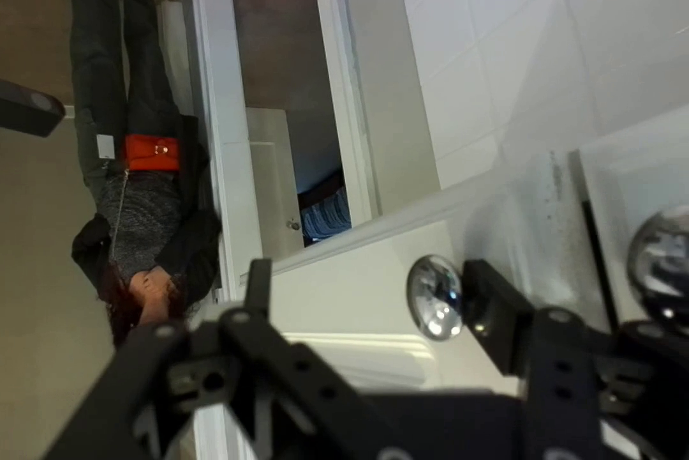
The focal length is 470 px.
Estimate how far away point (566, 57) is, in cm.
48.4
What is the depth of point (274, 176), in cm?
332.2
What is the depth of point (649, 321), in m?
0.12
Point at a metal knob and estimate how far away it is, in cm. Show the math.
Position in the image: (434, 297)
Edges: (431, 254), (436, 340)
Size in pixels = sqrt((436 - 431)**2 + (340 - 254)**2) = 86 px
Real size ~ 3.2 cm
Distance from the camera = focal length * real size / size in pixels = 470 * 3.2 / 86 = 17.5 cm
